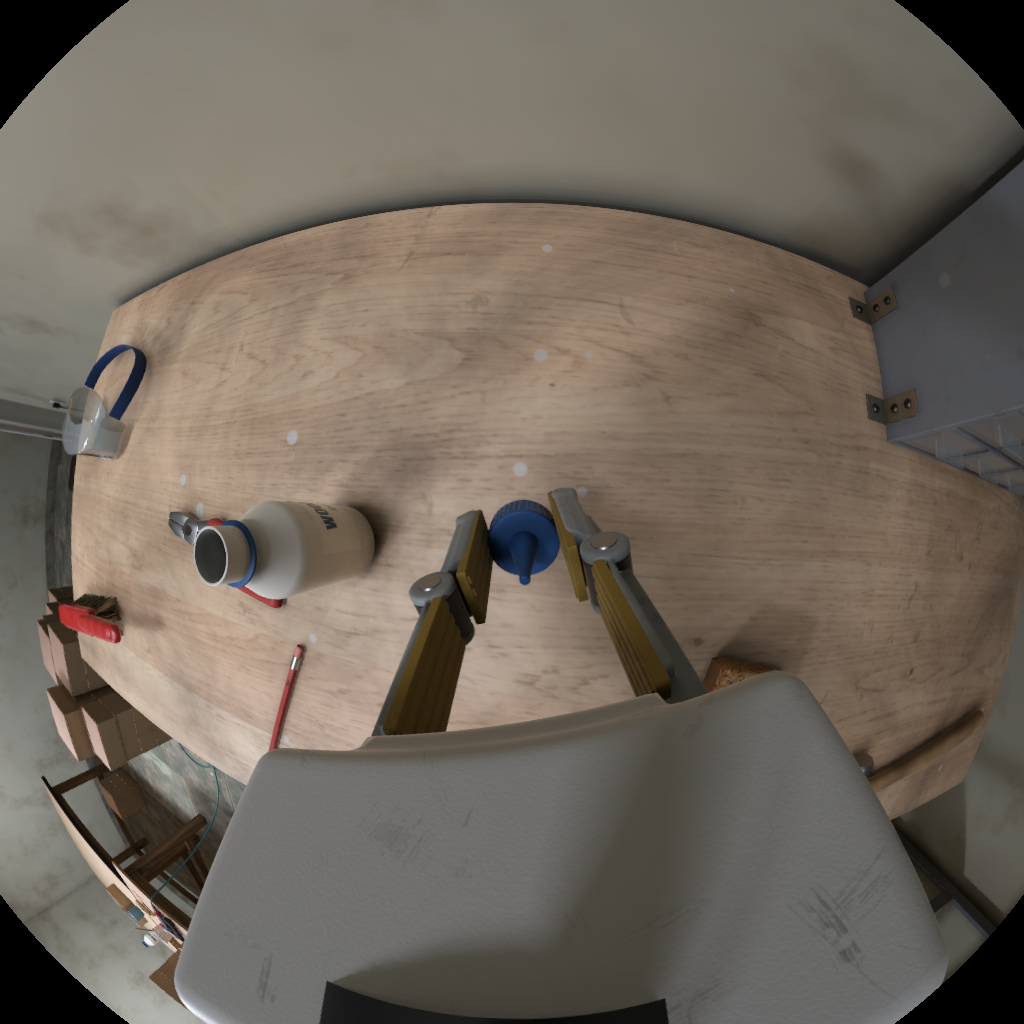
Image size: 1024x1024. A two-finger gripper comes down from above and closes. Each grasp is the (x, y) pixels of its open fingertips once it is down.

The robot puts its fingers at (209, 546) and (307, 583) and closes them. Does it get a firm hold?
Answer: Yes

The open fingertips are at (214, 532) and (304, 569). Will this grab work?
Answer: Yes

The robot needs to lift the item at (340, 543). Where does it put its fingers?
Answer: [[240, 612], [254, 486]]

